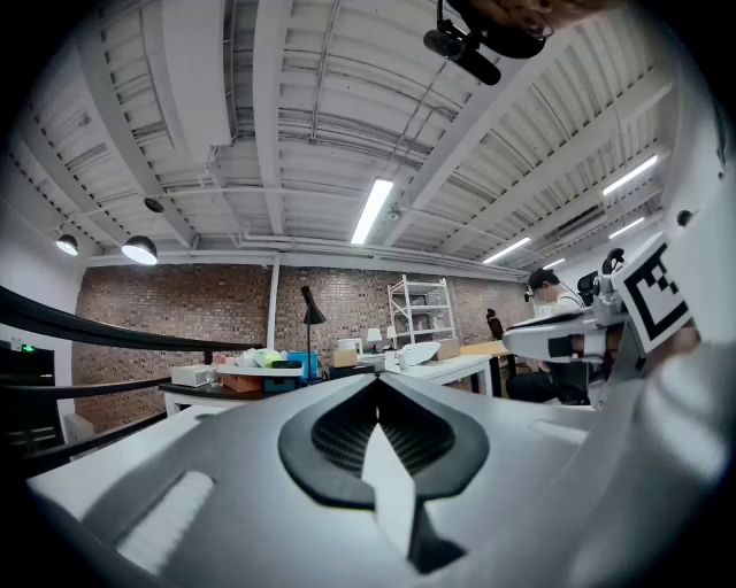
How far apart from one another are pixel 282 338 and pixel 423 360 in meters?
2.364

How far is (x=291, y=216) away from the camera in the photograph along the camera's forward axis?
2.601 m

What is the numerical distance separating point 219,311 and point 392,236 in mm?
3177

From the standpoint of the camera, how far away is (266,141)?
3.889 feet

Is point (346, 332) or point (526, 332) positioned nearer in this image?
point (526, 332)

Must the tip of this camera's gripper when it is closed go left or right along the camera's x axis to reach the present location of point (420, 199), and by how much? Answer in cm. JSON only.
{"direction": "right", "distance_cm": 63.0}

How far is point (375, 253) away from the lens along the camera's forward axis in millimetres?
3233

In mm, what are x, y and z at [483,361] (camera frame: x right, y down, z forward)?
(674, 433, 900)

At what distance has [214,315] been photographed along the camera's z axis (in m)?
2.274

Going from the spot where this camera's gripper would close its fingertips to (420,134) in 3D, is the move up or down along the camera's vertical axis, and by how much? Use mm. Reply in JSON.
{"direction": "up", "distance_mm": 1787}

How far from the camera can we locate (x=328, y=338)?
9.179 ft

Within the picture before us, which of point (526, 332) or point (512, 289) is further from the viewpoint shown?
point (512, 289)

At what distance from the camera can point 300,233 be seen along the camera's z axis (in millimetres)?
3041

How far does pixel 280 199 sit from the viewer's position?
2.072 m

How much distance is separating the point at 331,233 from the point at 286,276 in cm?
114.0

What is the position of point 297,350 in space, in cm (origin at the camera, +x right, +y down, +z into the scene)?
(-119.2, 98.3, 257.3)

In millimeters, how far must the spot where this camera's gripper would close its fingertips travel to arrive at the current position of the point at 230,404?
818

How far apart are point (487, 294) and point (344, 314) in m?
4.072

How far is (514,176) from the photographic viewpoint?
6.254 feet

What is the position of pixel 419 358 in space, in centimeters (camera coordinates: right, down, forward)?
(31.3, 45.9, 108.2)

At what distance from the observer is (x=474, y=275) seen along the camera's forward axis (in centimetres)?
442.5

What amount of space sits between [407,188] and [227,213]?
8.673 ft

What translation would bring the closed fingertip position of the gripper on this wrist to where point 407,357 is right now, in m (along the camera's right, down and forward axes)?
(0.194, 0.331, 0.821)

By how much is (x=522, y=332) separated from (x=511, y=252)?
18.013ft

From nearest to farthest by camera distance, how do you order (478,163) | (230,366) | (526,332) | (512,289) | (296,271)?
1. (526,332)
2. (230,366)
3. (478,163)
4. (296,271)
5. (512,289)

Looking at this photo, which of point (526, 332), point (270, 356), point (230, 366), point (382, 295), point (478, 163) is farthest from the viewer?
point (382, 295)

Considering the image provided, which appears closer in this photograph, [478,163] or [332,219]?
[478,163]
